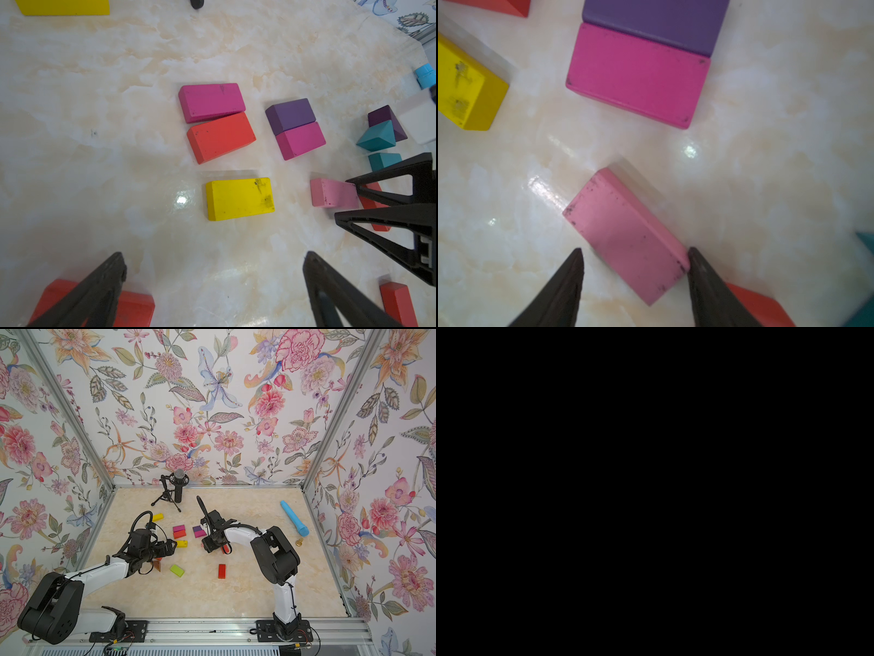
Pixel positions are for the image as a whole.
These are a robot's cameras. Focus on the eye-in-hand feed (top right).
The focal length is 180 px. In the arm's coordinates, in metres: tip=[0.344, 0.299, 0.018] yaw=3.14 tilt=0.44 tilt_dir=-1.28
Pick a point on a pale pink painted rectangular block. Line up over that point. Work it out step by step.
Pale pink painted rectangular block: pixel (622, 235)
Going straight down, the gripper lands at: (635, 261)
Gap right in the image ≈ -0.005 m
Gap up in the image ≈ 0.018 m
Image right, in the arm's axes = (cos(yaw), sin(yaw)) = (cos(3.14), sin(3.14)) = (-1.000, 0.002)
Image up, in the arm's axes = (-sin(yaw), cos(yaw)) = (-0.002, -1.000)
Move = gap right · image right + gap up · image up = -0.005 · (-1.000, 0.002) + 0.018 · (-0.002, -1.000) = (0.005, -0.018) m
New position = tip + move = (0.344, 0.299) + (0.005, -0.018) = (0.349, 0.281) m
Distance to move = √(0.005² + (-0.018)²) = 0.019 m
Lined up already (within 0.02 m)? 0.019 < 0.02, so yes
